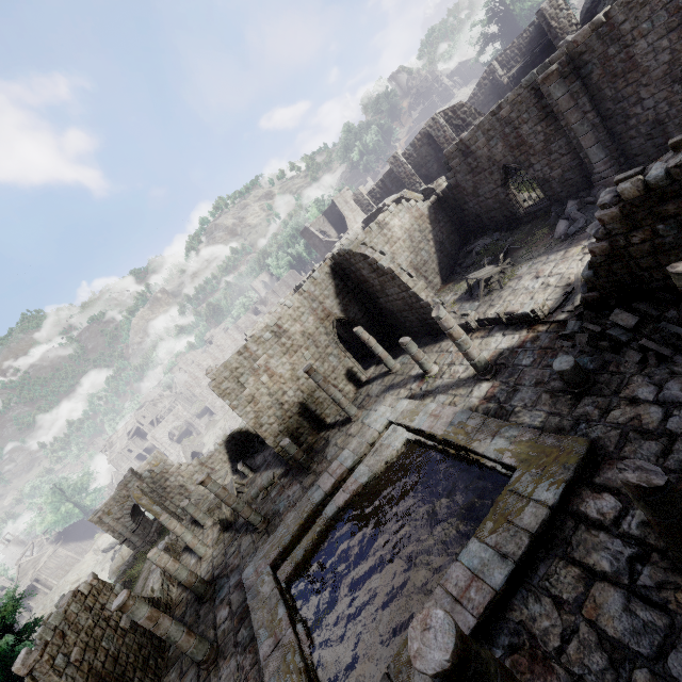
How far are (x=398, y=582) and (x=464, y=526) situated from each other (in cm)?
241

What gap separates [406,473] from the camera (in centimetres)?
1257

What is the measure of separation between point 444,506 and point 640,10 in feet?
60.8

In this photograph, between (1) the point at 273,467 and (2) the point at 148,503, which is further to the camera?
(2) the point at 148,503

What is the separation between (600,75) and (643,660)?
63.1 feet

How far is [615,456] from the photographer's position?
767cm

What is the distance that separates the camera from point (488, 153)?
1962 cm

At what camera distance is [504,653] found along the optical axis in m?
6.32

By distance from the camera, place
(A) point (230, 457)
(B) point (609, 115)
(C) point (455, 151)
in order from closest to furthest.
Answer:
(B) point (609, 115) < (C) point (455, 151) < (A) point (230, 457)

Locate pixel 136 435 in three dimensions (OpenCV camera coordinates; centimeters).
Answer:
(-4182, 1932, 6988)

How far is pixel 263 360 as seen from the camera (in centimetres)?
1939

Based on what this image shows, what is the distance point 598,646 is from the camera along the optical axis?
5.59 metres

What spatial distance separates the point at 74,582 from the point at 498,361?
7249cm

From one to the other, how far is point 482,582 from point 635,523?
10.4 ft

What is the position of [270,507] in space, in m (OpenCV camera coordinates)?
(-3.66, 8.60, 17.59)

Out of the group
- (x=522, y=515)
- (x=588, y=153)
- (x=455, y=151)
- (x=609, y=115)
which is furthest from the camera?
(x=455, y=151)

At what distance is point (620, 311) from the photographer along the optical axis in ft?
31.8

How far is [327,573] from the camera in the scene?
459 inches

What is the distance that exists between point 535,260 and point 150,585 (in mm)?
26289

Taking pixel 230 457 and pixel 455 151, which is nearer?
pixel 455 151

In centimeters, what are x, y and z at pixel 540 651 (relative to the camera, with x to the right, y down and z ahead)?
(352, 547, 601)

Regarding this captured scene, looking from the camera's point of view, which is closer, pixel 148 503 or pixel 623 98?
pixel 623 98

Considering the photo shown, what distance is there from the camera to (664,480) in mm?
4895
